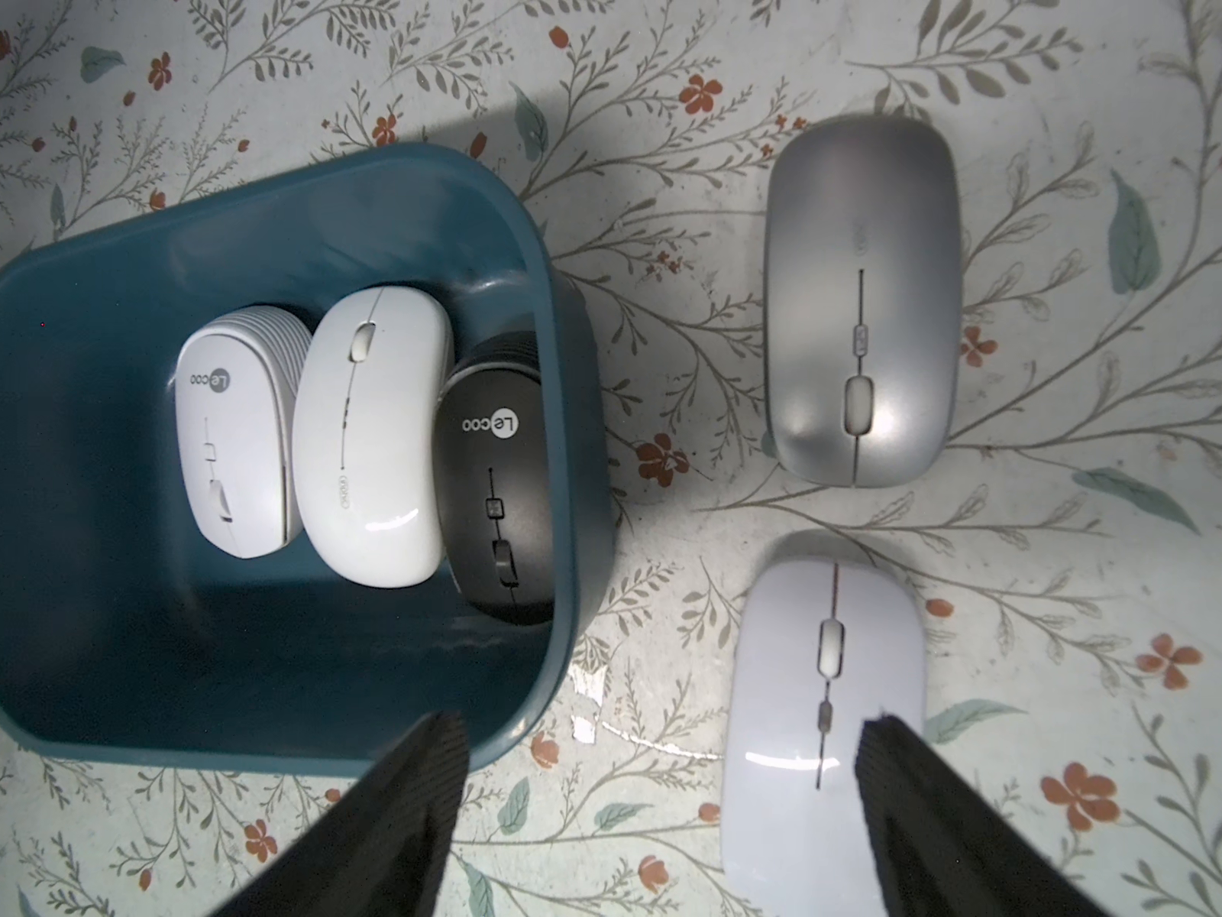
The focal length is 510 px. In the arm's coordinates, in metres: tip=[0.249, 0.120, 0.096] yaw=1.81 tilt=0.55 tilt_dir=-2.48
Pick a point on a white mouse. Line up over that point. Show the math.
White mouse: at (824, 715)
Spot straight below the gripper: (731, 610)
Error right in the image ≈ 0.031 m
Error up in the image ≈ -0.021 m
Image right, in the arm's axes = (cos(yaw), sin(yaw)) = (cos(1.81), sin(1.81)) = (-0.237, 0.972)
Image up, in the arm's axes = (-sin(yaw), cos(yaw)) = (-0.972, -0.237)
Move = error right × image right + error up × image up = 0.031 × (-0.237, 0.972) + (-0.021) × (-0.972, -0.237) = (0.013, 0.035) m
New position = tip + move = (0.249, 0.120) + (0.013, 0.035) = (0.262, 0.155) m
Length of the move = √(0.013² + 0.035²) = 0.037 m
Lined up already (within 0.02 m)? 0.037 ≥ 0.02, so no
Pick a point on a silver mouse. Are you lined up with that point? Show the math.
Silver mouse: at (858, 302)
Spot straight below the gripper: (731, 610)
Error right in the image ≈ 0.040 m
Error up in the image ≈ 0.093 m
Image right, in the arm's axes = (cos(yaw), sin(yaw)) = (cos(1.81), sin(1.81)) = (-0.237, 0.972)
Image up, in the arm's axes = (-sin(yaw), cos(yaw)) = (-0.972, -0.237)
Move = error right × image right + error up × image up = 0.040 × (-0.237, 0.972) + 0.093 × (-0.972, -0.237) = (-0.100, 0.017) m
New position = tip + move = (0.249, 0.120) + (-0.100, 0.017) = (0.149, 0.137) m
Length of the move = √((-0.100)² + 0.017²) = 0.101 m
Lined up (within 0.02 m)? 0.101 ≥ 0.02, so no
